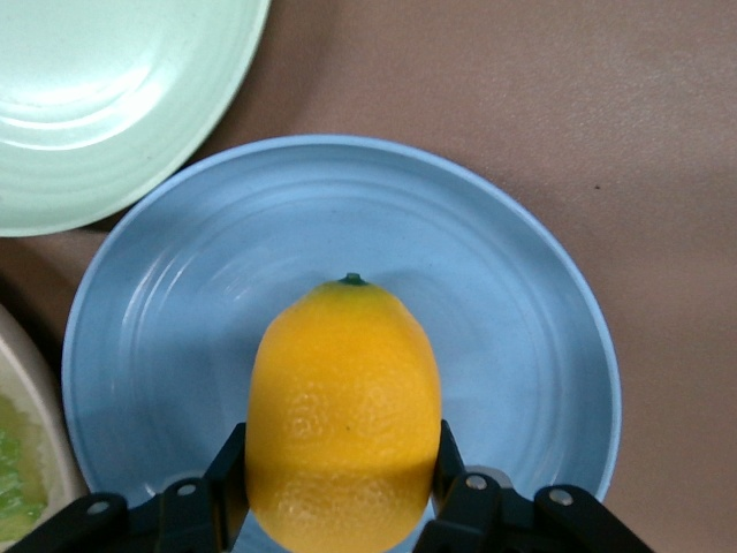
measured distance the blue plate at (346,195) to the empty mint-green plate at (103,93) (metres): 0.094
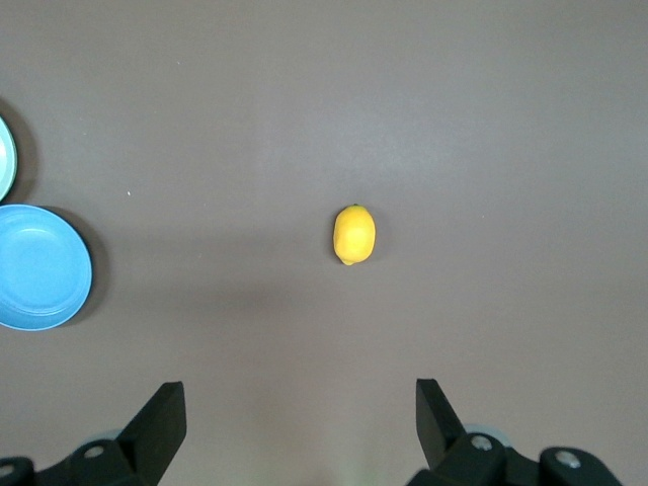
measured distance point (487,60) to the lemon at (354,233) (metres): 0.330
